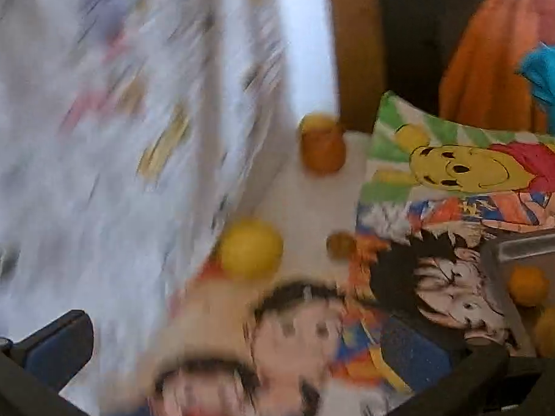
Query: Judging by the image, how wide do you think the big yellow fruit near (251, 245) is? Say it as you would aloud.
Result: six centimetres
